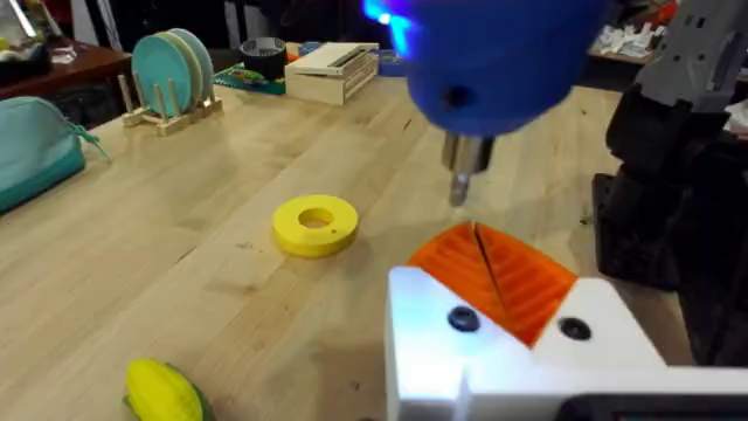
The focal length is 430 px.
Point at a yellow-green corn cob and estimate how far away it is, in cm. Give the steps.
Location: (164, 392)
Edge pixels: (126, 389), (199, 389)
Span in pixels = 199 - 126 = 73 px
Physical span ~ 4.9 cm
Depth = focal length * physical span / span in pixels = 430 * 4.9 / 73 = 28.9 cm
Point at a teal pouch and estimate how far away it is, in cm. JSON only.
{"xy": [34, 152], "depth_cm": 48.9}
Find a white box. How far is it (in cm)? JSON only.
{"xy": [333, 70], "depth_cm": 72.0}
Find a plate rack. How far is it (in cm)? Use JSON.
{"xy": [173, 122], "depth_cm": 63.7}
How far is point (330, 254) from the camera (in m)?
0.429
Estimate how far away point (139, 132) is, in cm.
63.7
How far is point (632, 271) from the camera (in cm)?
40.6
